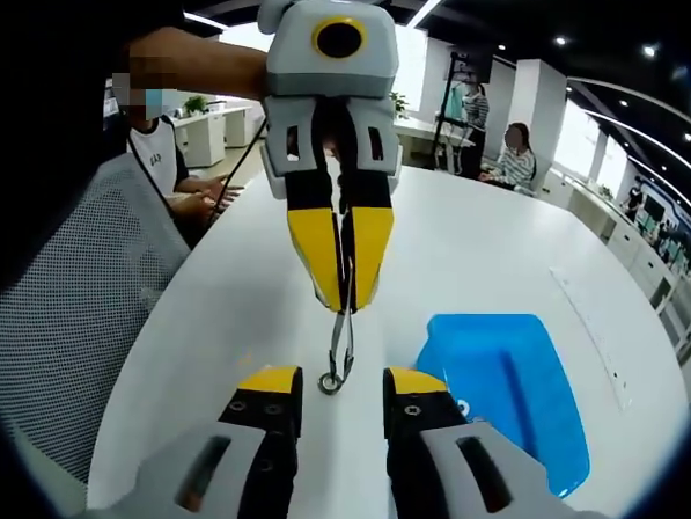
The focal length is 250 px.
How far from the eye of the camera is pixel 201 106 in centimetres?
254.4

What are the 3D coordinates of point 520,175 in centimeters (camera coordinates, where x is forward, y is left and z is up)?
(153.1, -142.0, 68.1)

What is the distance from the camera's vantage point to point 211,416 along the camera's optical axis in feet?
0.435

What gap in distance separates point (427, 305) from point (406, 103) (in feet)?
10.583

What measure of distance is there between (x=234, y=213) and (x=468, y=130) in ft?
7.150

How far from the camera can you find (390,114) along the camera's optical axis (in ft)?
0.433

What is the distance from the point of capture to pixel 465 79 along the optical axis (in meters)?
1.283

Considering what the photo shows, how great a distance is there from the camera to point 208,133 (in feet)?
8.322

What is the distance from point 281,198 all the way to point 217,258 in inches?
7.88

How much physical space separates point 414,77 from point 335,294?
4.362 m

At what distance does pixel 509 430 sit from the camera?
13.2cm

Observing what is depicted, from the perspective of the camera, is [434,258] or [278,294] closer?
[278,294]

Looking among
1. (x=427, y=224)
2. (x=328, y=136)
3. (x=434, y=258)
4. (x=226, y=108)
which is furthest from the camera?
(x=226, y=108)

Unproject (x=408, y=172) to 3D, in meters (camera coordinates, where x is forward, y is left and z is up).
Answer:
(0.633, -0.173, 0.242)

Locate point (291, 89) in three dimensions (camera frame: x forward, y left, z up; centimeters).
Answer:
(11.8, 3.2, 10.1)

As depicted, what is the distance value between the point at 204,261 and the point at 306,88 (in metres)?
0.235

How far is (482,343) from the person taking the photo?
0.186 m

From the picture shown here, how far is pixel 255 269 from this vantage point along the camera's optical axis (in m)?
0.266

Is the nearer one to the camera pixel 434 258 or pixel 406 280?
pixel 406 280

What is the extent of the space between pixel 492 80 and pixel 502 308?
4.621 m

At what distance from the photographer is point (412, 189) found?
0.523 meters

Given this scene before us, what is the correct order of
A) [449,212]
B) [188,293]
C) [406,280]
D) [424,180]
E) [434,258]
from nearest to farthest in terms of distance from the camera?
[188,293] < [406,280] < [434,258] < [449,212] < [424,180]

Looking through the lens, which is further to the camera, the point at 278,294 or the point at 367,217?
the point at 278,294
